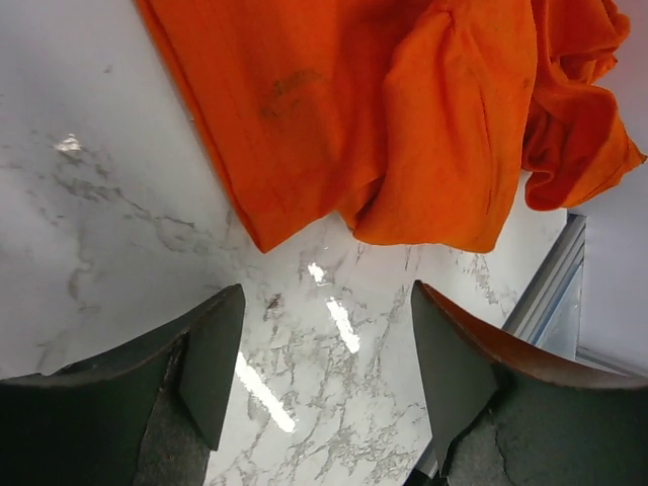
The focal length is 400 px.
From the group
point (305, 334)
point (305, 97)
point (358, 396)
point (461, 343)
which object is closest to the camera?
point (461, 343)

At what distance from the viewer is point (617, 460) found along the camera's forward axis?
0.05 metres

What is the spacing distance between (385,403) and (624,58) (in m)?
0.39

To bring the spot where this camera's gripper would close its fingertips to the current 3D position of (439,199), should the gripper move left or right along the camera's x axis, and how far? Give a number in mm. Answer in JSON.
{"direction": "right", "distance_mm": 47}

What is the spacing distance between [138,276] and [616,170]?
0.30m

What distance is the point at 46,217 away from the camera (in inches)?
4.15

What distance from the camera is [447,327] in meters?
0.10

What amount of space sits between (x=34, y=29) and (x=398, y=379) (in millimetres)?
248

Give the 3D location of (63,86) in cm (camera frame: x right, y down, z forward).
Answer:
(-6.9, -4.1, 10.1)

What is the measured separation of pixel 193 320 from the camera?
106 millimetres

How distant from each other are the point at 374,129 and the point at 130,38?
0.282 ft

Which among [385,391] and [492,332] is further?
[385,391]

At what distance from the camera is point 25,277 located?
105 mm

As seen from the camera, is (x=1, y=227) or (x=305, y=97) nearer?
(x=1, y=227)

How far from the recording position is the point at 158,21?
11.2cm

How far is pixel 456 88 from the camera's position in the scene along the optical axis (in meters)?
0.15

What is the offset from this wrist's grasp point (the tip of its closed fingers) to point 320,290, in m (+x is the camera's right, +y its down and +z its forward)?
(-0.003, 0.003, 0.039)

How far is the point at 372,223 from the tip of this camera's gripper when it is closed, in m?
0.04

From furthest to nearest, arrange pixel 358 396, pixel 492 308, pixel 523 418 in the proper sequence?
1. pixel 492 308
2. pixel 358 396
3. pixel 523 418

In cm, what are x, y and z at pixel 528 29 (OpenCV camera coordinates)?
(9.4, -10.2, 18.6)

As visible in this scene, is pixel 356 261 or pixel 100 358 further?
pixel 356 261

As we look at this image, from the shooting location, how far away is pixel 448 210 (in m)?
0.17

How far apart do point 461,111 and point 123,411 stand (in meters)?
0.15

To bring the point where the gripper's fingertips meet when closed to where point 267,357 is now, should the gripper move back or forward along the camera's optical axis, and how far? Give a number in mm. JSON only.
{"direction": "forward", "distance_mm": 25}

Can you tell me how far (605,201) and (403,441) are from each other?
398mm

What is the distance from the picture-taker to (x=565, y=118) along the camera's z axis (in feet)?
0.90

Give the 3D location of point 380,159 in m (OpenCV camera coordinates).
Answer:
(0.020, -0.033, 0.155)
